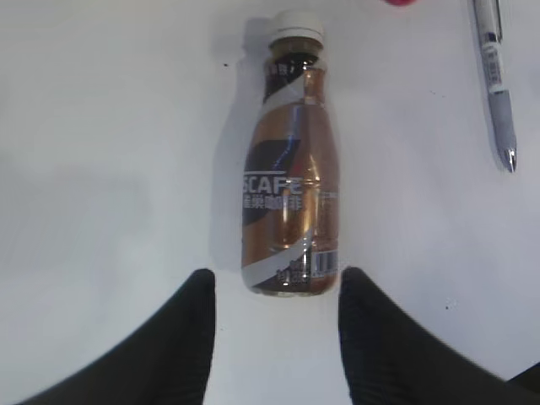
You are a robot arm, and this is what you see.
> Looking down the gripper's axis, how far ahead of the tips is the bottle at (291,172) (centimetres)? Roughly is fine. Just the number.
11
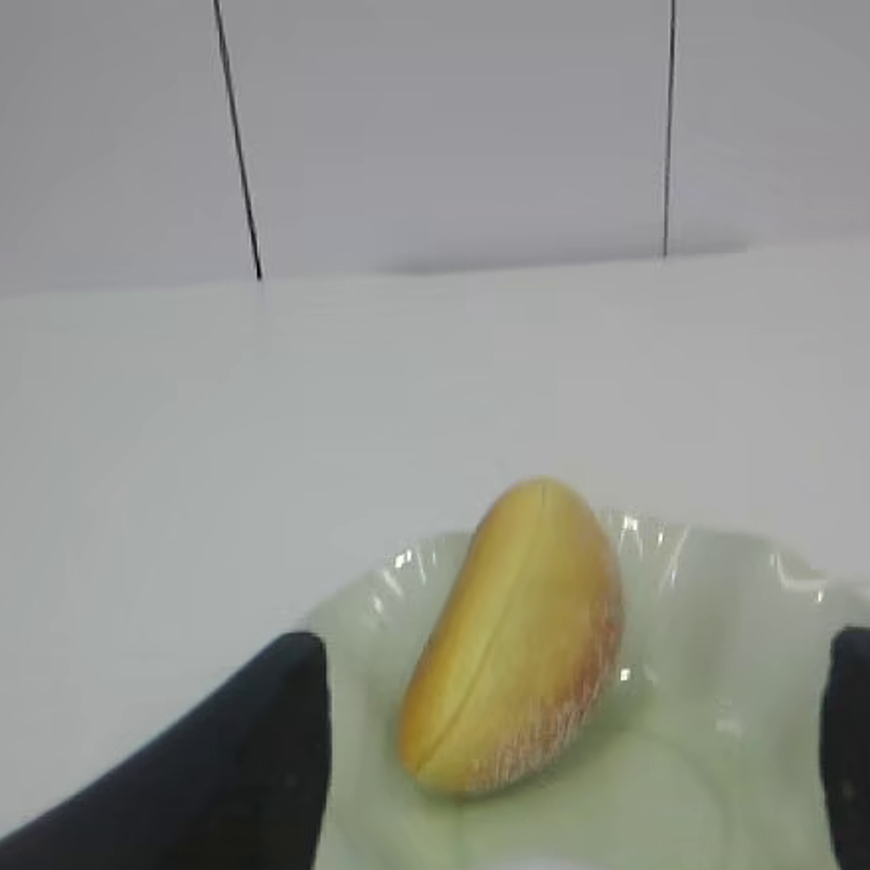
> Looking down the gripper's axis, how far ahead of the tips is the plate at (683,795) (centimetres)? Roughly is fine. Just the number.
16
